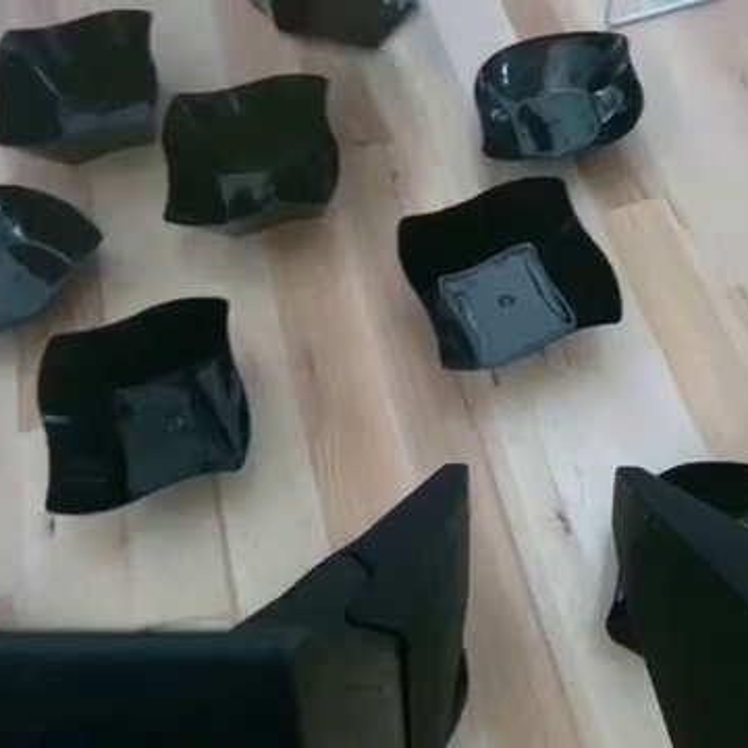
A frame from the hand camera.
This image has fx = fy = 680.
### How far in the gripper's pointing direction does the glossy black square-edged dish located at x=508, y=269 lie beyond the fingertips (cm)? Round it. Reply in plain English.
That'd be 25 centimeters.

